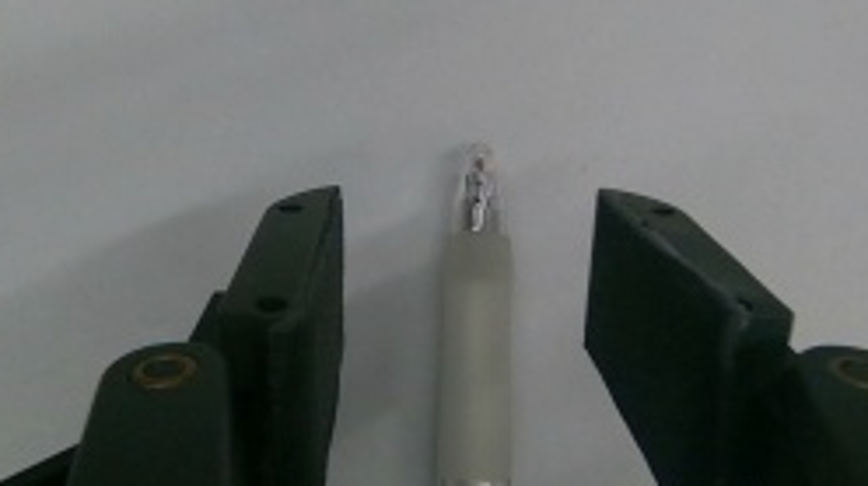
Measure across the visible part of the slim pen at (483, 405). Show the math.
True span ≈ 1.2 cm
Endpoints: (439, 404), (512, 407)
Apparent span = sqrt((512 - 439)^2 + (407 - 404)^2) = 73 px
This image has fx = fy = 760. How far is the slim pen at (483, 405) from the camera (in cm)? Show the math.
Depth = focal length * true span / apparent span = 760 * 1.2 / 73 = 12.5 cm
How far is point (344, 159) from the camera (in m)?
0.133
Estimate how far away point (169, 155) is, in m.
0.129
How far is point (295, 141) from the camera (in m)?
0.133
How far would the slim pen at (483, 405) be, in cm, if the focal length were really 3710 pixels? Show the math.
Depth = focal length * true span / apparent span = 3710 * 1.2 / 73 = 61.0 cm
